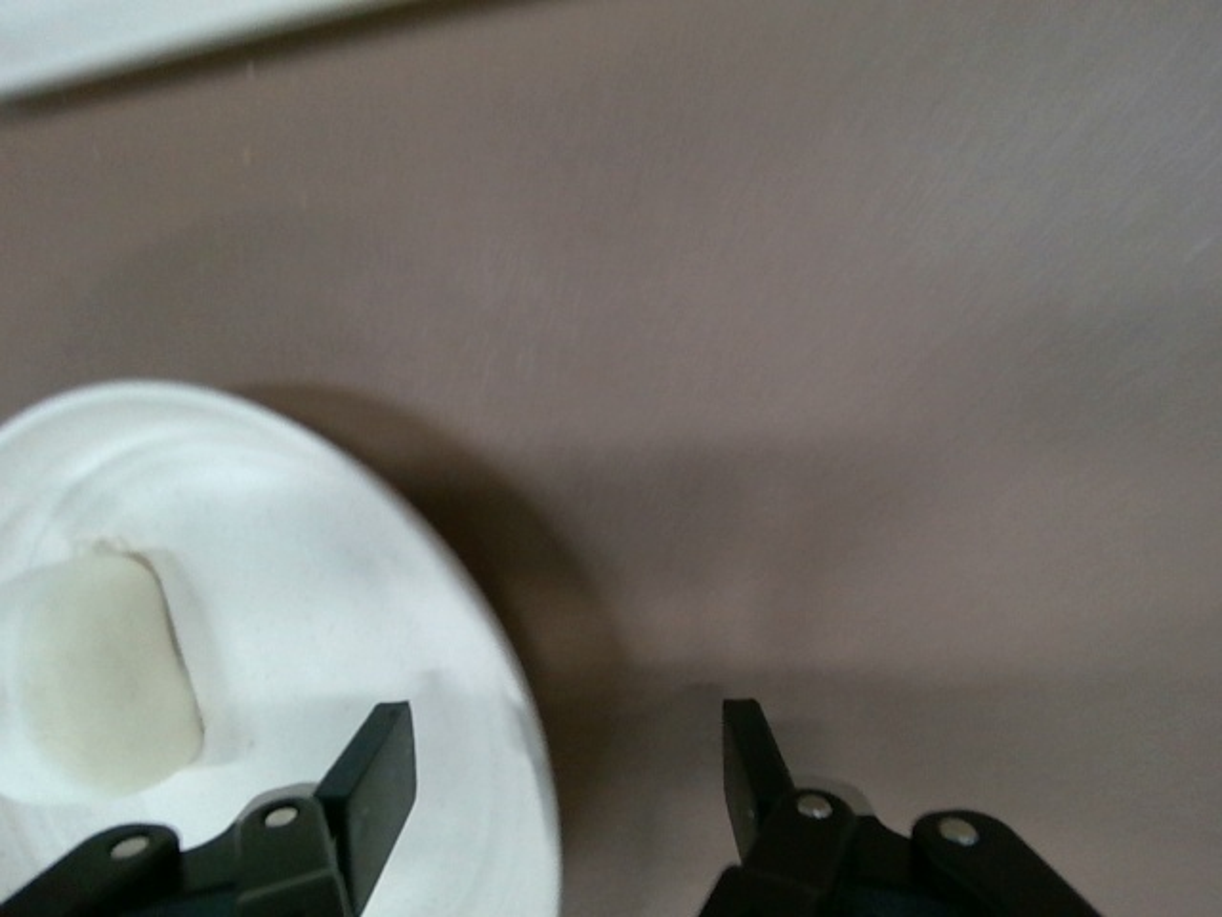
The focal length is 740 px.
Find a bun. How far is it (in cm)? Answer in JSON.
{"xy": [98, 667], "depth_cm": 17.8}
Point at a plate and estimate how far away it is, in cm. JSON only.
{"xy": [344, 572], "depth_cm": 17.9}
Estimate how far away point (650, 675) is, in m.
0.170
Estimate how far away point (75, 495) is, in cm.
19.3
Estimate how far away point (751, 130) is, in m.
0.147
